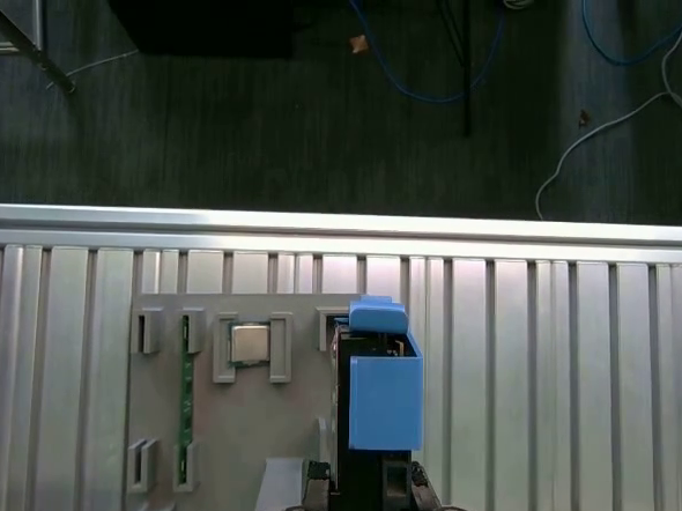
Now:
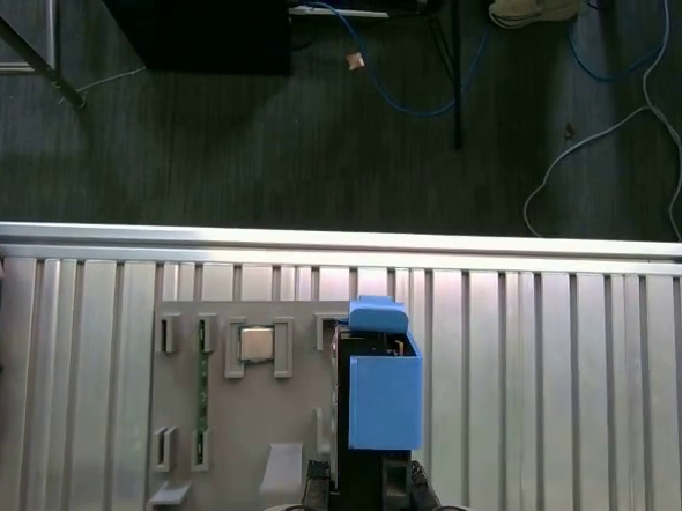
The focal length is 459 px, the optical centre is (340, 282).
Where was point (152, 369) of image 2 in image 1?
[129, 372]
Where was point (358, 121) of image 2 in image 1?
[362, 107]
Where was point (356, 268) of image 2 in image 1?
[365, 257]
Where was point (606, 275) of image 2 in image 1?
[650, 265]
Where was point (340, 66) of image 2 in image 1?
[343, 49]
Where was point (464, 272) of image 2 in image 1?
[488, 261]
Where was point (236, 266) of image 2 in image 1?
[226, 253]
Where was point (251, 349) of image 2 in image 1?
[243, 350]
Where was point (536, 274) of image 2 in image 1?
[571, 264]
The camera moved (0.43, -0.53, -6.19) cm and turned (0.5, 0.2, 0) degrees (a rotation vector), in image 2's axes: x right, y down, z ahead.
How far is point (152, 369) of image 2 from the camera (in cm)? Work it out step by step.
Same point in image 1: (129, 372)
Lens distortion: small
With the camera's turn undone = (129, 372) rotated by (-0.5, -0.2, 0) degrees = (127, 376)
Shift in x = 127 - 152 = -25 px
Pixels from centre = 127 - 340 = -213 px
Depth = (focal length × move right - pixels from centre × move ahead) / shift = (459 × 0.43 - (-213) × (-6.19)) / (-25) = (197.37 - 1318.47) / (-25) = -1121.1 / (-25) = 44.8 cm
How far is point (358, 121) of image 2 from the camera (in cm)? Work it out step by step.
Same point in image 1: (362, 107)
Lens distortion: small
With the camera's turn undone = (362, 107) rotated by (-0.5, -0.2, 0) degrees = (360, 112)
Shift in y = 112 - 121 = -9 px, too small to triangulate
Estimated depth ≈ 131.0 cm
